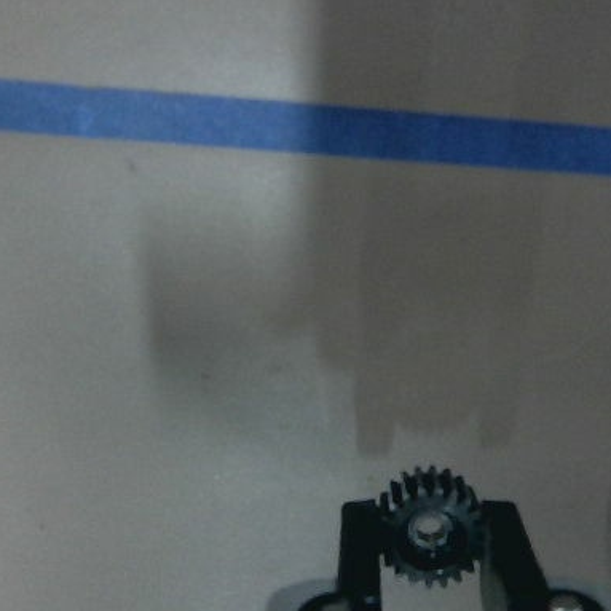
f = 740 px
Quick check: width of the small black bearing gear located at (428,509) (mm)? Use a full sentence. Measured across, the small black bearing gear located at (428,509) comes to 19 mm.
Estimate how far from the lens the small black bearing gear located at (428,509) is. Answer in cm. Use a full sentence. The z-distance from the camera to the small black bearing gear located at (428,509) is 14.8 cm.
